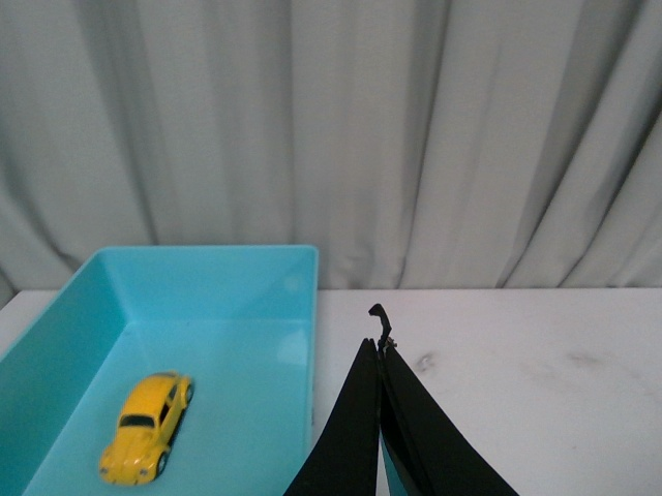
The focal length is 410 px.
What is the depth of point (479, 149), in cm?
42.0
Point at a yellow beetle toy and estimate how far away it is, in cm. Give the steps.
Pixel: (146, 429)
Endpoints: (119, 416), (171, 440)
Span in the image = sqrt((171 - 119)^2 + (440 - 416)^2) = 57 px
Physical span: about 4.6 cm
Depth = focal length * physical span / span in the image = 410 * 4.6 / 57 = 33.1 cm
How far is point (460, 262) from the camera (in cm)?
52.4
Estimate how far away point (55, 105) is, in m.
0.382
